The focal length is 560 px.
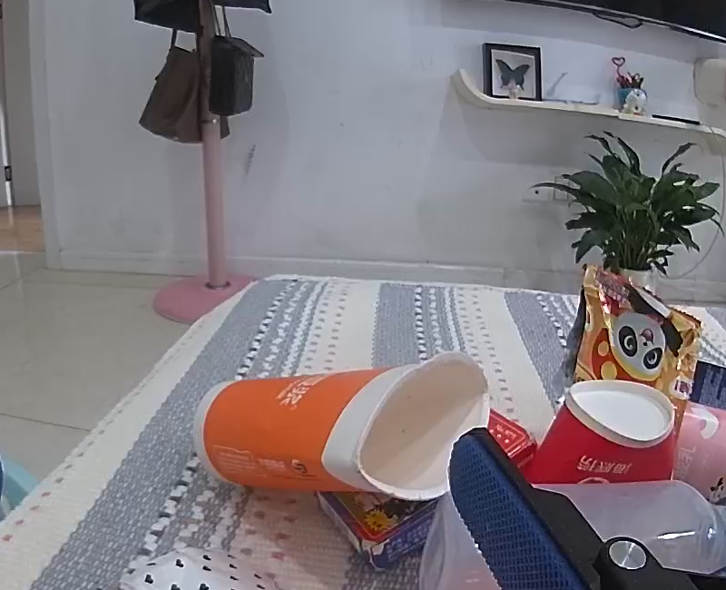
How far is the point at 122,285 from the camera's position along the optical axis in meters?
1.694

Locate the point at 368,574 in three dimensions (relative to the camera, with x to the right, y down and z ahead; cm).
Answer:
(0.8, 11.7, 21.7)

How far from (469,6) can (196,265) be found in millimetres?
1222

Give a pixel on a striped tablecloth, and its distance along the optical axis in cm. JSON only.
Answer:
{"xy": [299, 309], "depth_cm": 47.5}

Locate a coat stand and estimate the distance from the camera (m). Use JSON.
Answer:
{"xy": [204, 46], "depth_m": 1.300}

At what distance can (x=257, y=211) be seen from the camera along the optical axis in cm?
174.2

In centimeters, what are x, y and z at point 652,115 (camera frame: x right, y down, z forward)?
(93.3, -53.0, 151.9)

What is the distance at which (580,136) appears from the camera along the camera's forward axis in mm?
1638

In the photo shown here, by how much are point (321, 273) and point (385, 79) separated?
640mm

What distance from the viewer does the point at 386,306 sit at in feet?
1.648

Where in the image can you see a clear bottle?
[662, 527]

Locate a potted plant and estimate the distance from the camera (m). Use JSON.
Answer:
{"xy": [635, 219], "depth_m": 1.392}

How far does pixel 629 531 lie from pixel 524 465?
6.5 centimetres

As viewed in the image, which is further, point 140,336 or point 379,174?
point 379,174

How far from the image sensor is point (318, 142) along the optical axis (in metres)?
1.671

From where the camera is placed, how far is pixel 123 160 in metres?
1.695

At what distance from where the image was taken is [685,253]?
5.589 feet

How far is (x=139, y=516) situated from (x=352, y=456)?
0.129 meters

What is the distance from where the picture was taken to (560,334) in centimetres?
46.7

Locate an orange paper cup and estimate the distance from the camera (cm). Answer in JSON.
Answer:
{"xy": [318, 432], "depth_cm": 18.8}

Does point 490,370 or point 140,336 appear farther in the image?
point 140,336

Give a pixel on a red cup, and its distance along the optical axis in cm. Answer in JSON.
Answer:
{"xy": [603, 441], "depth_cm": 19.7}

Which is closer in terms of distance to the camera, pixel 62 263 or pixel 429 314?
pixel 429 314
